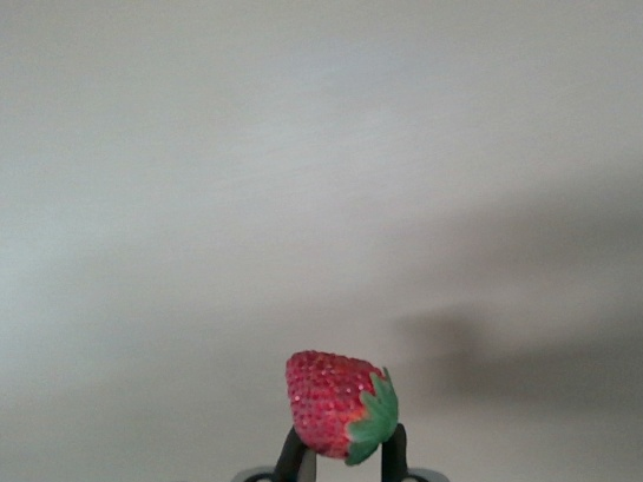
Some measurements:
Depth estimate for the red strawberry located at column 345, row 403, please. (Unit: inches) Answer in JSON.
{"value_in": 5.5}
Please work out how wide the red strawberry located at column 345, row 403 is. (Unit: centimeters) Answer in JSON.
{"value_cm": 3.4}
